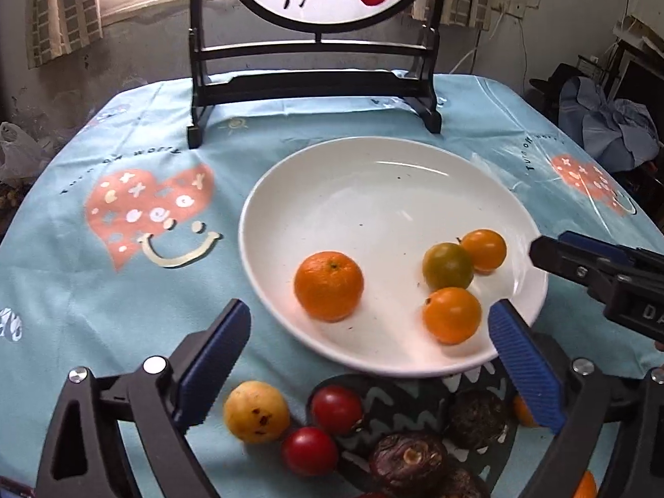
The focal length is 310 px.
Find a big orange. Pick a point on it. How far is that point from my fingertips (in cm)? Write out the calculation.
Where the fingertips would meet: at (367, 295), depth ~ 13.1 cm
Big orange: at (330, 285), depth ~ 18.5 cm
Ahead = object depth - fingertip depth = 18.5 - 13.1 = 5.4 cm
Right of the fingertips ~ -2.3 cm
Down from the fingertips ~ 0.8 cm
Distance = sqrt(ahead**2 + right**2 + down**2) = sqrt(5.4**2 + (-2.3)**2 + 0.8**2) = 5.9 cm
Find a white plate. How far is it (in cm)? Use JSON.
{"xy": [374, 200], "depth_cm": 30.4}
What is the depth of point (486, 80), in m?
0.648
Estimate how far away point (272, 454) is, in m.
0.135
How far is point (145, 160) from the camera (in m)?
0.303
